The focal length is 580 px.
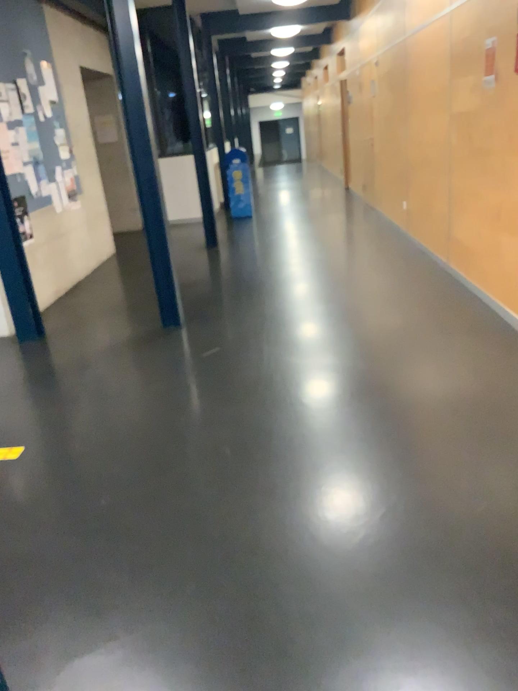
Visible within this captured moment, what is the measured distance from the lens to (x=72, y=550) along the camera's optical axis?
2.12 m

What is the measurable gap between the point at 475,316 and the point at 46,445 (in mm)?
2886

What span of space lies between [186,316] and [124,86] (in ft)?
5.68

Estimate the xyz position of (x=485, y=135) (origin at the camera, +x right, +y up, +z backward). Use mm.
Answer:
(1567, 1395, -3990)

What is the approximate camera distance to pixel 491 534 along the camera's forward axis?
1.98 m

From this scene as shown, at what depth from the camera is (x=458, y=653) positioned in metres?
1.56

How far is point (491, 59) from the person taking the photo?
379 cm

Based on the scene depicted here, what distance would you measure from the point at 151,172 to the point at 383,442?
2610 millimetres

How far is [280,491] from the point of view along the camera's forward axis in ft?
7.68

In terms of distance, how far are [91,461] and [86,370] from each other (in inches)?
48.3

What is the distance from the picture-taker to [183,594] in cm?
187

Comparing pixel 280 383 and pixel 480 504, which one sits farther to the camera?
pixel 280 383

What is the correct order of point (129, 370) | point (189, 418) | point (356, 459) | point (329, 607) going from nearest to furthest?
point (329, 607) → point (356, 459) → point (189, 418) → point (129, 370)

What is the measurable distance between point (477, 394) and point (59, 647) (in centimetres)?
217

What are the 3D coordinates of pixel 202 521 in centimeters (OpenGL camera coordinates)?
(-21, -70, -221)

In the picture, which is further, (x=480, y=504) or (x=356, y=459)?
(x=356, y=459)

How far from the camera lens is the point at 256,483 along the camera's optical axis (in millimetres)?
2412

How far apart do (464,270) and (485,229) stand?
0.52 meters

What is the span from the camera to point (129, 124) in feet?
13.2

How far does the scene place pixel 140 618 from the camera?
180 cm

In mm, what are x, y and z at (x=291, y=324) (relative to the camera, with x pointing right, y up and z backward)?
(245, 102, -4234)

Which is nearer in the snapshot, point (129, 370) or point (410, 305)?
point (129, 370)

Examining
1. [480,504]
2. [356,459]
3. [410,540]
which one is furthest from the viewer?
[356,459]
